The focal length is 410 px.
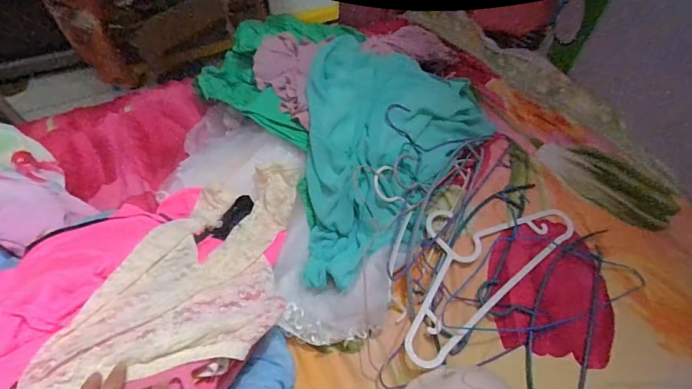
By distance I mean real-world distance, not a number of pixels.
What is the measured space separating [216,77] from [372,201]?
1.422ft

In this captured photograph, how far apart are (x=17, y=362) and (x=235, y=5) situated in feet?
5.040

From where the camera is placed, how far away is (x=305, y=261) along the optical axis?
0.628 meters

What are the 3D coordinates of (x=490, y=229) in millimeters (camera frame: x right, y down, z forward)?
(241, 58, 677)

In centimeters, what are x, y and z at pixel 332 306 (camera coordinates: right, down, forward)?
(-2.0, 16.2, 59.0)

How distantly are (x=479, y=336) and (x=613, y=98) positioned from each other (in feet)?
1.730

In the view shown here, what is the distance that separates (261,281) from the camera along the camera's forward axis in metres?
0.541

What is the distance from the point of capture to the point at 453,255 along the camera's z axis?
0.659m

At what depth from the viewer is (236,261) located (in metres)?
0.562

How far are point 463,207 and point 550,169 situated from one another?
0.203 metres

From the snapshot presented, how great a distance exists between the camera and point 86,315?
17.99 inches

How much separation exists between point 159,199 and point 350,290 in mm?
358

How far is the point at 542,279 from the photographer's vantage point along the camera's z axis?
0.652m

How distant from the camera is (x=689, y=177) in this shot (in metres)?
0.683

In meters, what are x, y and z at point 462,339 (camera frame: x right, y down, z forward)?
(0.171, 0.212, 0.594)

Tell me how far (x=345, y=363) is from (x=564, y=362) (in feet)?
1.049

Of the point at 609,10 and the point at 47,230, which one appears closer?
the point at 47,230

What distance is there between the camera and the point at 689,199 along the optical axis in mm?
688

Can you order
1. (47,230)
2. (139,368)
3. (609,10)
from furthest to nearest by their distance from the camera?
(609,10), (47,230), (139,368)

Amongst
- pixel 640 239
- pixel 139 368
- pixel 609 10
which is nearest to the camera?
pixel 139 368

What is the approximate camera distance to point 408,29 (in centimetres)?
88.7

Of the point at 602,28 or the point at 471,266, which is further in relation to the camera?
the point at 602,28

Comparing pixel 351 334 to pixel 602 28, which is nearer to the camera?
pixel 351 334
